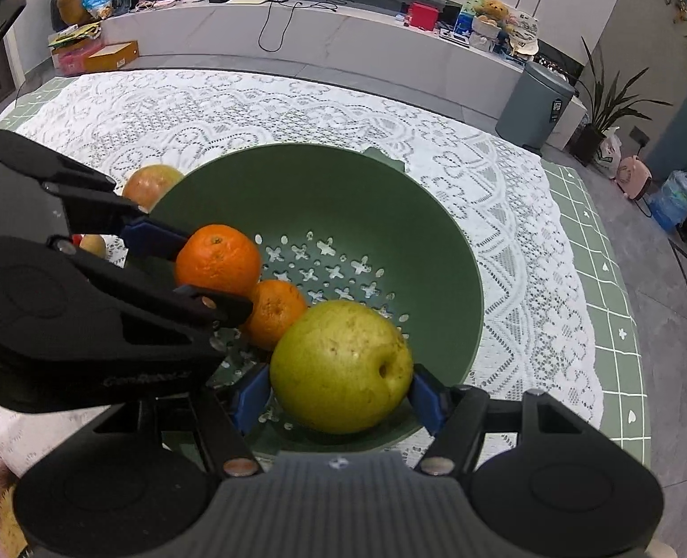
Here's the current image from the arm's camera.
the green colander near <439, 277> or the spot at <97, 333> nearer camera = spot at <97, 333>
closest between the spot at <285, 354> and the spot at <552, 309> = spot at <285, 354>
point-to-point distance the spot at <277, 147>–the green colander near <439, 277> (millimetres) = 140
greater camera distance (the spot at <454, 67>, the spot at <277, 147>) = spot at <454, 67>
the spot at <344, 403> range from camera (millimetres) = 111
the spot at <616, 396> depth from viewpoint (millimetres) = 241
